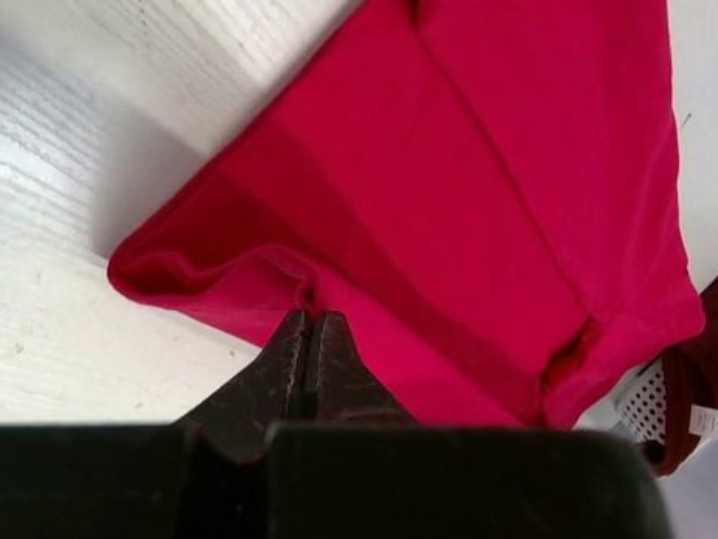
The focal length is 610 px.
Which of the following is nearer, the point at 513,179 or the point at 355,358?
the point at 355,358

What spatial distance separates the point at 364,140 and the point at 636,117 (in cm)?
17.5

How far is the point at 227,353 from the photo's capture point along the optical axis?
0.26m

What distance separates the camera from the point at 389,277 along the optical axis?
0.29m

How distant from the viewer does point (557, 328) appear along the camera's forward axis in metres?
0.47

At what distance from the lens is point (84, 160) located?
0.17m

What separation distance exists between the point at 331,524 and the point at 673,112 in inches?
14.42

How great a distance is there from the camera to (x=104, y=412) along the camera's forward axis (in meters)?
0.24

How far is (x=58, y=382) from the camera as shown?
21.6cm

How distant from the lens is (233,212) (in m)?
0.21

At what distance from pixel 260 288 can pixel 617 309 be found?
394 mm

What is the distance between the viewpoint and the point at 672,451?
2.211 ft

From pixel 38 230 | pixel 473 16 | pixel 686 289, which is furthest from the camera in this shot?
pixel 686 289

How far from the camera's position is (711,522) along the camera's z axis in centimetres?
83.9

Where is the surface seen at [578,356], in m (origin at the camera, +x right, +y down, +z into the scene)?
(0.181, 0.071, 0.509)

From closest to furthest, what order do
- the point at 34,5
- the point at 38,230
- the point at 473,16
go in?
1. the point at 34,5
2. the point at 38,230
3. the point at 473,16

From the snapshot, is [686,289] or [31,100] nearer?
[31,100]

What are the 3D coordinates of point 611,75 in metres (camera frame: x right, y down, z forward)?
(0.118, -0.091, 0.284)

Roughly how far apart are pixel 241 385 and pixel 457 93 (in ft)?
0.57

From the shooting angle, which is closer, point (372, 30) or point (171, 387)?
point (372, 30)

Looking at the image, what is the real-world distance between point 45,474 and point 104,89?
0.15 meters

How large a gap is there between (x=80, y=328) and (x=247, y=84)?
0.10 meters

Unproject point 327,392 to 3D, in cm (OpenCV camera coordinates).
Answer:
(-0.5, 1.9, 9.3)
